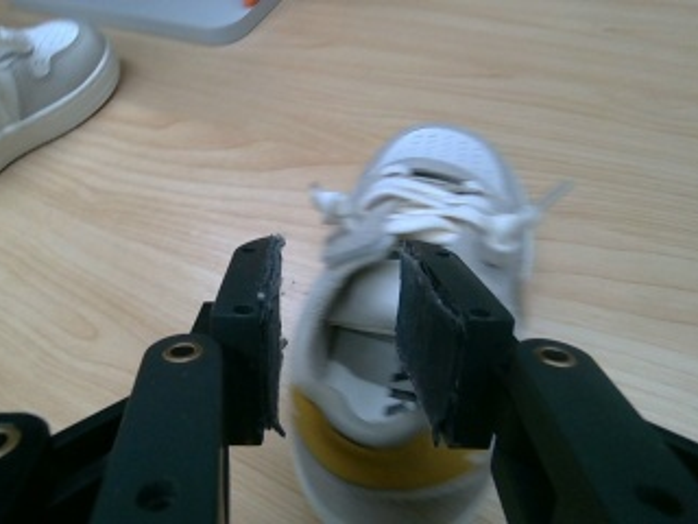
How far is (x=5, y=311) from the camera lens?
19.5 cm

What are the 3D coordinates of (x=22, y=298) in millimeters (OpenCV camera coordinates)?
(-147, 16, 199)

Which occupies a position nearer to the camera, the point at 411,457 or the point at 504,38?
the point at 411,457

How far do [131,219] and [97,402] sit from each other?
0.092 metres

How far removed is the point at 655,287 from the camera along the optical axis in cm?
19.4

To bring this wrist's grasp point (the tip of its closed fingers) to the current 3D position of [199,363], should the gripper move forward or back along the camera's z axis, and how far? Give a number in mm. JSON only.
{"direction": "back", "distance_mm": 44}

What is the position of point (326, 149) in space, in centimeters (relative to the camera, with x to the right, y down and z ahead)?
(-1.3, -5.8, 24.6)

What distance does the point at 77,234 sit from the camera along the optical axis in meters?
0.219

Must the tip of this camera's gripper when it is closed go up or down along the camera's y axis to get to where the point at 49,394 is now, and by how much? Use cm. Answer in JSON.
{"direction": "down", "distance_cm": 4.3}

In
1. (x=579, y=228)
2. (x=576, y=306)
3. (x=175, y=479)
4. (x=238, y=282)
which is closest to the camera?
(x=175, y=479)

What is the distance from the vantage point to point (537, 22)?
30.2 centimetres

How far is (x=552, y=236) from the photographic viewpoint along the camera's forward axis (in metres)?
0.209

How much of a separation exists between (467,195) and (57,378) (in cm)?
16.9

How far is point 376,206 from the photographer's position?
6.04 inches

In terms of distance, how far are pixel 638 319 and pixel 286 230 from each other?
14.3 centimetres

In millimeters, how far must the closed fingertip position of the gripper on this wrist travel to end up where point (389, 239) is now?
29

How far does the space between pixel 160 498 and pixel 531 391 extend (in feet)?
0.163

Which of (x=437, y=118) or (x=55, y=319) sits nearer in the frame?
(x=55, y=319)

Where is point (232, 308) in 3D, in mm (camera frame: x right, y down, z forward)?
(-19, 8, 77)

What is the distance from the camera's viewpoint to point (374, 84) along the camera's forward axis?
275 mm

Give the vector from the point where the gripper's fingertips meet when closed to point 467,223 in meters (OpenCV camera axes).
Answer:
(0.037, -0.020, 0.030)

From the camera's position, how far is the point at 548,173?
9.06 inches

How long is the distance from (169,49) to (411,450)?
310 mm

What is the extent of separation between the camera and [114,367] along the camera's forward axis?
17.9 centimetres

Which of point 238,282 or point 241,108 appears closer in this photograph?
point 238,282

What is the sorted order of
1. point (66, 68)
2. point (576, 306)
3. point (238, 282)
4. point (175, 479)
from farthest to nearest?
point (66, 68)
point (576, 306)
point (238, 282)
point (175, 479)

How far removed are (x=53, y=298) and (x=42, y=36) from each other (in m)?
0.158
